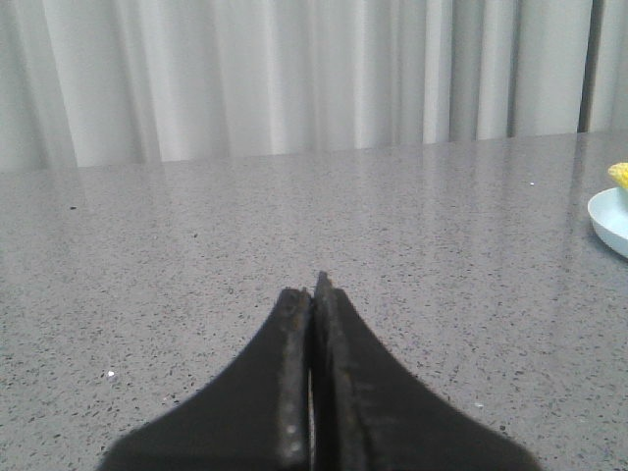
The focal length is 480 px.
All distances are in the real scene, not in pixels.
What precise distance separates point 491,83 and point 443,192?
0.313 meters

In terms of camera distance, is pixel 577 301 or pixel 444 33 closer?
pixel 577 301

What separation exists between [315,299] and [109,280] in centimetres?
30.0

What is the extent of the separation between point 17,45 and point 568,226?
758mm

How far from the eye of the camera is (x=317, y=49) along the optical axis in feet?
2.392

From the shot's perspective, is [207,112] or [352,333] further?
[207,112]

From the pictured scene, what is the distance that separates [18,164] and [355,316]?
0.810 m

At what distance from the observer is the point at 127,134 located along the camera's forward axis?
0.754 metres

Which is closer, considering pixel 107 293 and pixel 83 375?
pixel 83 375

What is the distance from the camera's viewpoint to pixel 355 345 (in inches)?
3.52

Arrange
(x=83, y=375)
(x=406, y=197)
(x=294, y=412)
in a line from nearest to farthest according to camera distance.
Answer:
(x=294, y=412)
(x=83, y=375)
(x=406, y=197)

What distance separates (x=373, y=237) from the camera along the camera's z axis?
419 millimetres

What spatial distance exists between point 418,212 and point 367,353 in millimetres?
396

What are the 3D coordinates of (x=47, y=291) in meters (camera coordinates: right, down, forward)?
(-0.201, 0.059, 0.366)

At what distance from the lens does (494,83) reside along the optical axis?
0.744m

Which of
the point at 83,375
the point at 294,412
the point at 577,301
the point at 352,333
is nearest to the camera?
the point at 294,412

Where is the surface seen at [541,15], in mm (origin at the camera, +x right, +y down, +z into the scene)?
(340, -298, 730)

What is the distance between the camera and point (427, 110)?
29.81 inches

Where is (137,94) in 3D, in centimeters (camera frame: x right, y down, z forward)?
(-26.9, -18.1, 73.7)

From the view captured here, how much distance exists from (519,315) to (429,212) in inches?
7.35

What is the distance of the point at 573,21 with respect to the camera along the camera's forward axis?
0.720 meters

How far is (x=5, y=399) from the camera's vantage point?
0.252 meters

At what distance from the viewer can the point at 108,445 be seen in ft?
0.713
